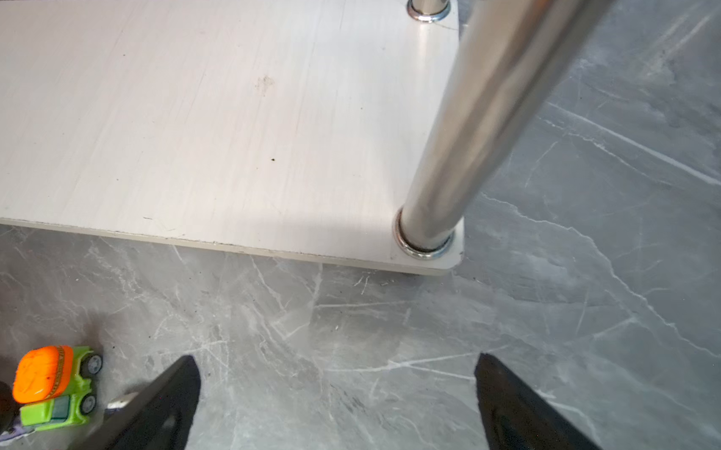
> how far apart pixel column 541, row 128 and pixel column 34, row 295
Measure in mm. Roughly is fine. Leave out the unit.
438
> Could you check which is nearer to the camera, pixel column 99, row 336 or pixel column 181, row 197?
pixel column 181, row 197
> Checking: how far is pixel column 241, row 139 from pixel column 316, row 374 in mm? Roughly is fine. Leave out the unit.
154
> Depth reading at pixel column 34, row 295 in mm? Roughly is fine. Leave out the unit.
215
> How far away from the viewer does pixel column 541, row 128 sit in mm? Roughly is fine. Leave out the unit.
246
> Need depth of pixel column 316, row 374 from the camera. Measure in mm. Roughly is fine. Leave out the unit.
195
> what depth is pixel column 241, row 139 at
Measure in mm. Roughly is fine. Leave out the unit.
176
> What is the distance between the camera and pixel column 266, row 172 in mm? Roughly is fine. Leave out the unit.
168
